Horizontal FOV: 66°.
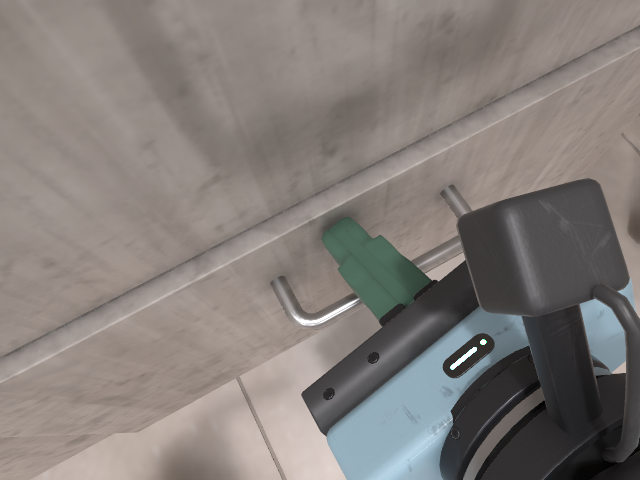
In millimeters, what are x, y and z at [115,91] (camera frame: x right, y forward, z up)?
(-55, 134, 40)

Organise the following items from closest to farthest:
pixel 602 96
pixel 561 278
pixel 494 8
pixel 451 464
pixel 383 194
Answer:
pixel 561 278 < pixel 451 464 < pixel 494 8 < pixel 383 194 < pixel 602 96

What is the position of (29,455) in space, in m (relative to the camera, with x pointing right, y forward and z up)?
(-0.232, 0.395, -0.172)

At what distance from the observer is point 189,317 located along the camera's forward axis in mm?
278

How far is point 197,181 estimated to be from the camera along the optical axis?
188 millimetres

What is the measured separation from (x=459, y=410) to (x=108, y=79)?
0.137m

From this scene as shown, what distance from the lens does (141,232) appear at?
0.199m

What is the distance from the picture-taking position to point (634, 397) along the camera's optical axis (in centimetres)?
9.9

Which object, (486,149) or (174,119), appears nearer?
(174,119)

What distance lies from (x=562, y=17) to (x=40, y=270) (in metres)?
0.242

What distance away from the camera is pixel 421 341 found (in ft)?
0.573

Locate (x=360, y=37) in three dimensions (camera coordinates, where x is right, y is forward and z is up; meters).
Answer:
(0.013, 0.164, 0.067)

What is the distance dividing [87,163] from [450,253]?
20.7 centimetres

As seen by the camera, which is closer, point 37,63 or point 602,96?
point 37,63

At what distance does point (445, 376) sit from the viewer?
16.1 cm

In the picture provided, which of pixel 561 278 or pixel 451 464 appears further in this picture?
pixel 451 464

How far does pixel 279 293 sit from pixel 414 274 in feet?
0.336

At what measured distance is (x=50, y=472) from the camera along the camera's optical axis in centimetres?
57.5

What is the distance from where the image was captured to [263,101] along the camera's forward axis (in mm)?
167

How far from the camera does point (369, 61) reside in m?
0.177

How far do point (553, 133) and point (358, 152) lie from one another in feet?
0.532

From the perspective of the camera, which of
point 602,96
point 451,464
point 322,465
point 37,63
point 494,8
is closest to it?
point 37,63

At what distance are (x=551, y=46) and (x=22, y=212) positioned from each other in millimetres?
236
